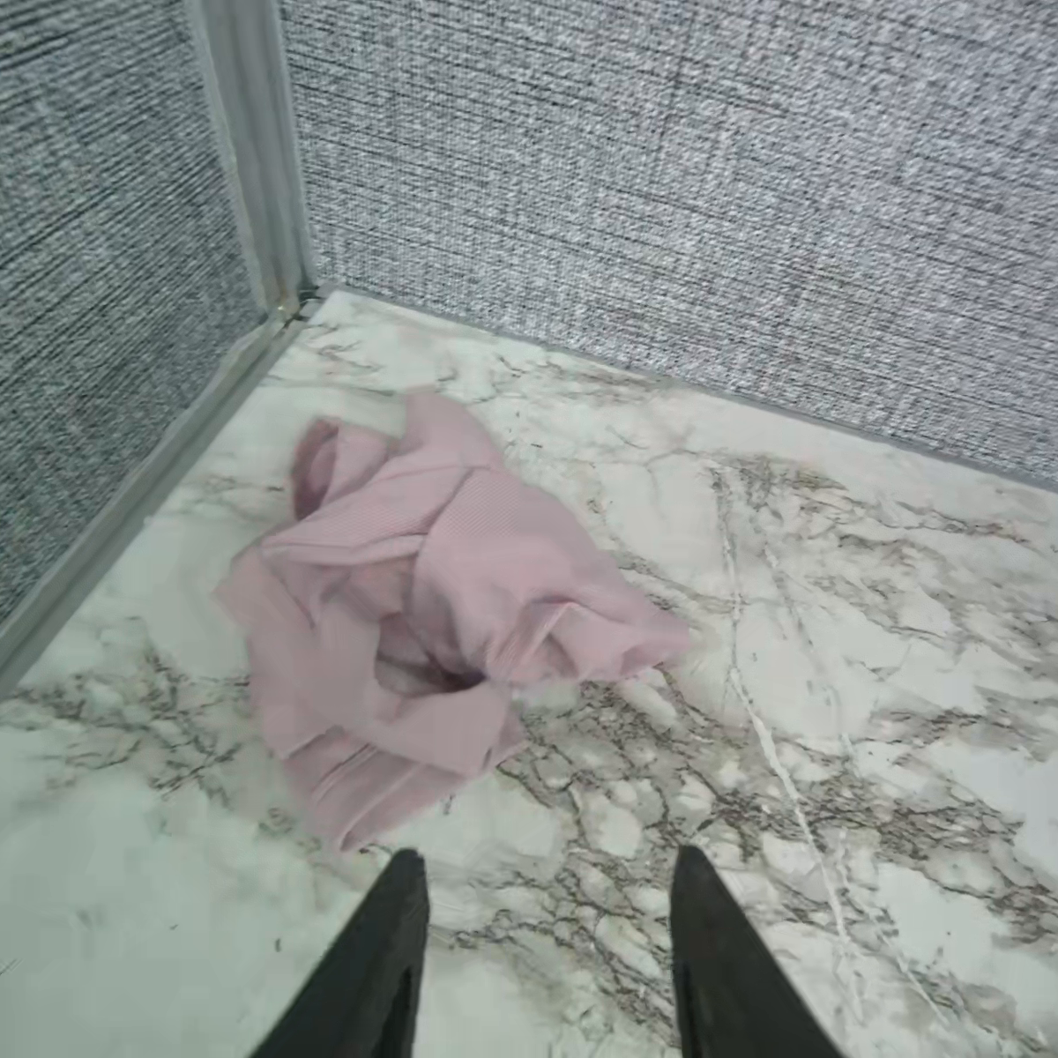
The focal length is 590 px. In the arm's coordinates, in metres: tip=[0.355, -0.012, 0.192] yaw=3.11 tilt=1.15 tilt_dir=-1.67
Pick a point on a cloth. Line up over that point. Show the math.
Cloth: at (415, 614)
Going straight down, the gripper lands at: (465, 988)
Error right in the image ≈ -0.036 m
Error up in the image ≈ 0.138 m
Image right, in the arm's axes = (cos(yaw), sin(yaw)) = (cos(3.11), sin(3.11)) = (-1.000, 0.032)
Image up, in the arm's axes = (-sin(yaw), cos(yaw)) = (-0.032, -1.000)
Move = error right * image right + error up * image up = -0.036 * (-1.000, 0.032) + 0.138 * (-0.032, -1.000) = (0.032, -0.139) m
Goal = tip + move = (0.355, -0.012) + (0.032, -0.139) = (0.387, -0.151) m
Length of the move = sqrt(0.032^2 + (-0.139)^2) = 0.143 m
Already lined up (within 0.02 m)? 0.143 >= 0.02, so no
